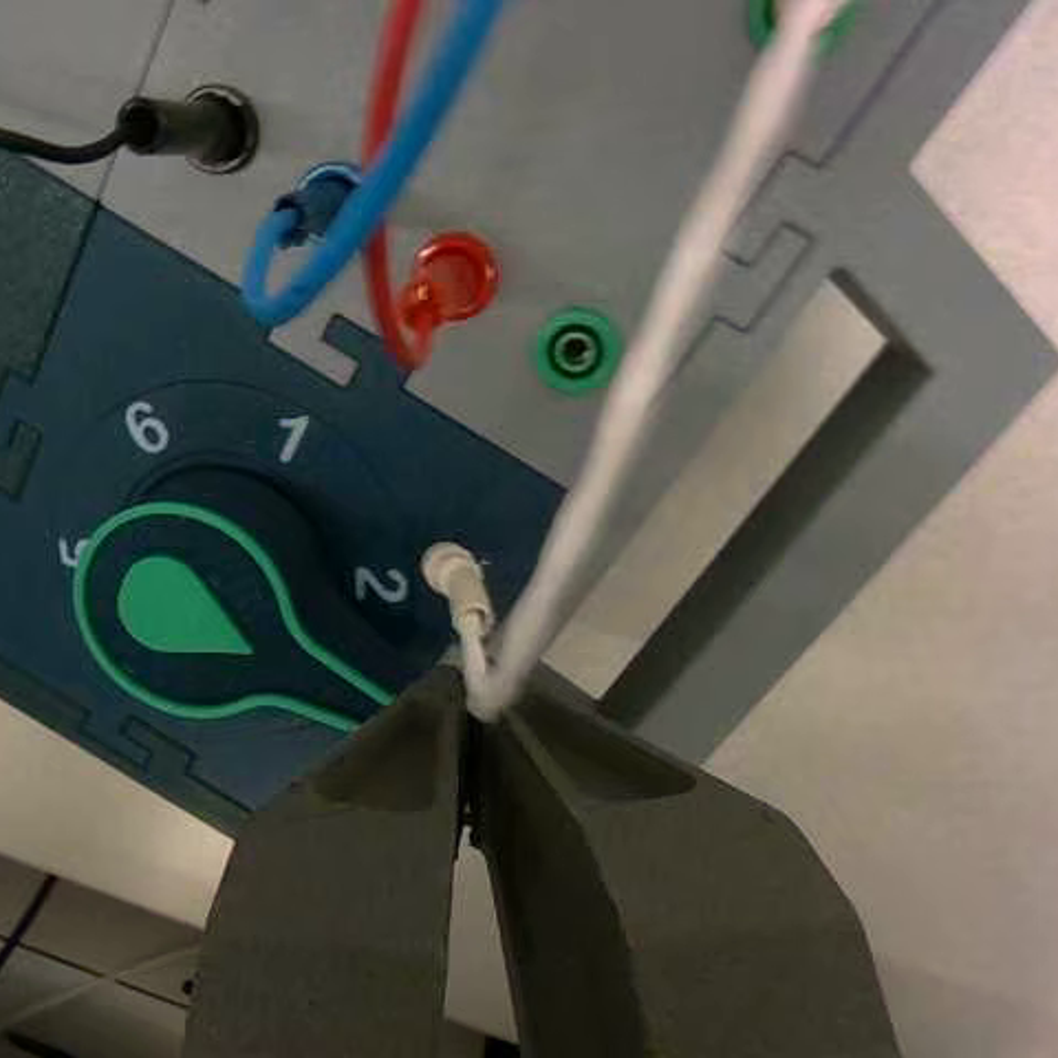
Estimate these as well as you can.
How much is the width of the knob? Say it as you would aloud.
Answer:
Four centimetres
